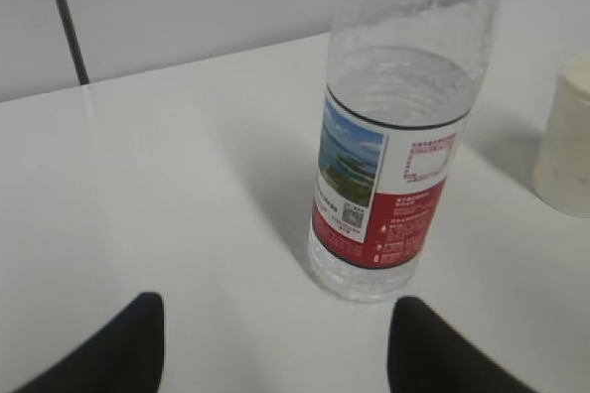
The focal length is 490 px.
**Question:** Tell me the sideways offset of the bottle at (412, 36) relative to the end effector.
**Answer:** Maybe 4.7 cm to the right.

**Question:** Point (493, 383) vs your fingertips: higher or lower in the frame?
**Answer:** Point (493, 383) is lower in the frame.

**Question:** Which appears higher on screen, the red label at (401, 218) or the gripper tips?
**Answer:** The red label at (401, 218) is higher in the image.

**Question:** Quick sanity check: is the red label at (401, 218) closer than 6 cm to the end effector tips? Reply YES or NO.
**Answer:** NO

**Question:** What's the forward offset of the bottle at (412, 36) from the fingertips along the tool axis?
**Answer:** Approximately 8.0 cm.

